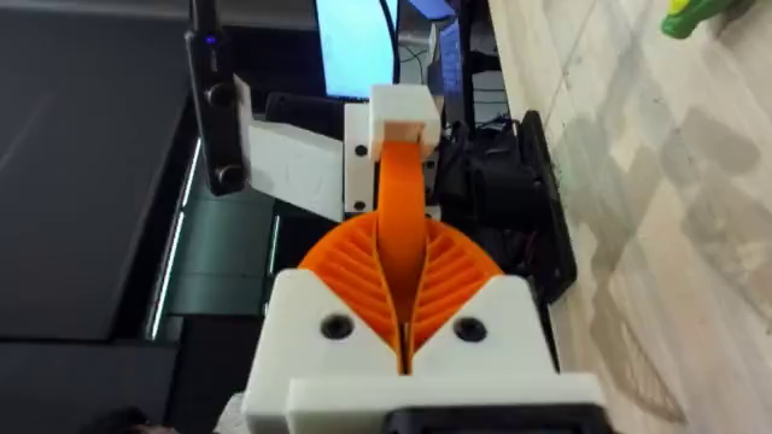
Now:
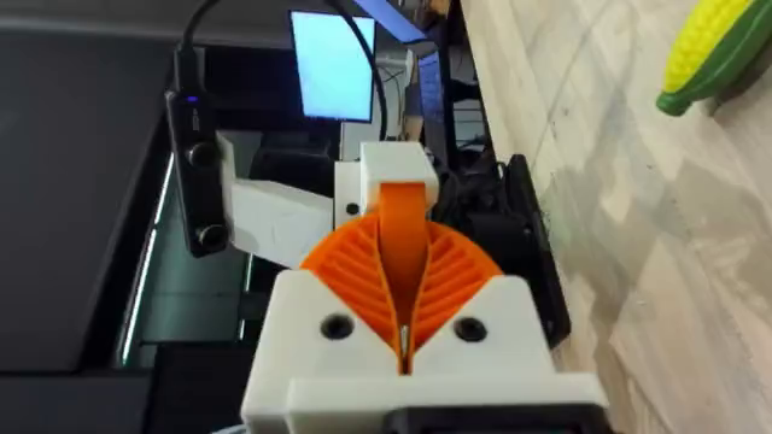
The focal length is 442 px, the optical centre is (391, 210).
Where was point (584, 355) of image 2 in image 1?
[585, 298]
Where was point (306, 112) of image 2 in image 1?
[329, 92]
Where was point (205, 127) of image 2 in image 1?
[223, 69]
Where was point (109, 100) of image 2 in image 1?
[138, 82]
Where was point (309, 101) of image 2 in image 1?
[331, 81]
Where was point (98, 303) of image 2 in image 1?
[129, 277]
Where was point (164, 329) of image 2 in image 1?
[192, 303]
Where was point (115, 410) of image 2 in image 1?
[145, 378]
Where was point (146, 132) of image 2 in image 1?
[174, 113]
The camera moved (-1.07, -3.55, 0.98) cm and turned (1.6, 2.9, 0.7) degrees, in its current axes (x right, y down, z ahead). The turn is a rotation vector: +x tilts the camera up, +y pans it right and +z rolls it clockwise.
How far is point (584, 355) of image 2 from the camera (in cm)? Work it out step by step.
Same point in image 1: (585, 298)
Lens distortion: small
With the camera's turn undone = (585, 298) rotated by (-1.6, -2.9, -0.7) degrees = (561, 307)
Parallax in y = 307 − 355 = -48 px
Pixels from centre = 307 − 210 = 97 px
Depth = (focal length × move down − pixels from centre × move ahead) / parallax = (442 × (-3.55) − 97 × 0.98) / (-48) = (-1569.1 − 95.06) / (-48) = -1664.16 / (-48) = 34.7 cm
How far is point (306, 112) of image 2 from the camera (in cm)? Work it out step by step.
Same point in image 1: (329, 92)
Lens distortion: small
With the camera's turn undone = (329, 92) rotated by (-1.6, -2.9, -0.7) degrees = (305, 105)
Parallax in y = 105 − 112 = -7 px, too small to triangulate
Depth by eye ≈ 198.1 cm
